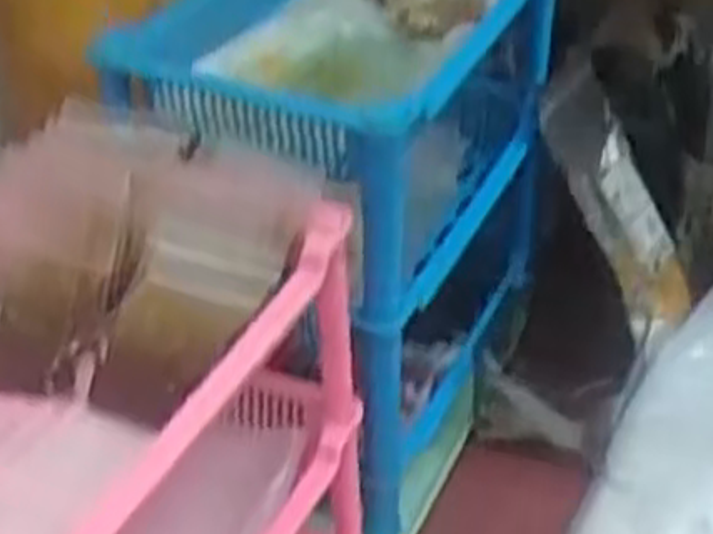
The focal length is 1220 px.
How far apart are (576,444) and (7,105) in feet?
1.52

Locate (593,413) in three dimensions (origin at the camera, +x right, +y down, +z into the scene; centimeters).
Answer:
(17.8, 11.0, 90.3)

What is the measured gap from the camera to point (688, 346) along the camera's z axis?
888 millimetres

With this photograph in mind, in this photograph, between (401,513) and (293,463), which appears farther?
(401,513)

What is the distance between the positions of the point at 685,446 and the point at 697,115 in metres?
0.28

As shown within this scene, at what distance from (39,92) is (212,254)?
0.616 ft

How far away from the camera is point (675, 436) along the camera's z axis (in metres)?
0.84

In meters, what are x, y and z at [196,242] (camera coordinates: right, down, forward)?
(-0.081, -0.012, 0.620)

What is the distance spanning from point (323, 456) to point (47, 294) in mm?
179

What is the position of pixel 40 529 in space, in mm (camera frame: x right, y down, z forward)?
(-142, 118, 548)

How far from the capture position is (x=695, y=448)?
83.7 cm

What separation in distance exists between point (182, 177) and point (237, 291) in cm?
7.3

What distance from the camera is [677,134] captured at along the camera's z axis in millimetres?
987

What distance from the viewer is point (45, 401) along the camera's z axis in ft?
1.99

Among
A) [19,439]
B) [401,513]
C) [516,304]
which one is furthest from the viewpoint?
[516,304]

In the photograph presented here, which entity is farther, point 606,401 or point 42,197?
point 606,401

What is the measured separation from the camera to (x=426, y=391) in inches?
35.20

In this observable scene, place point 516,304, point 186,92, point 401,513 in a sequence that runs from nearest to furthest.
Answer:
1. point 186,92
2. point 401,513
3. point 516,304

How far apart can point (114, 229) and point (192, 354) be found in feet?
0.30

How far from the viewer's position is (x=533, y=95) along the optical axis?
2.928 ft

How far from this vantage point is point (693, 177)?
100.5 centimetres

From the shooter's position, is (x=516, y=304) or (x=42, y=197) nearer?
(x=42, y=197)

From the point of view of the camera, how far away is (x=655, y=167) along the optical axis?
1.02 meters
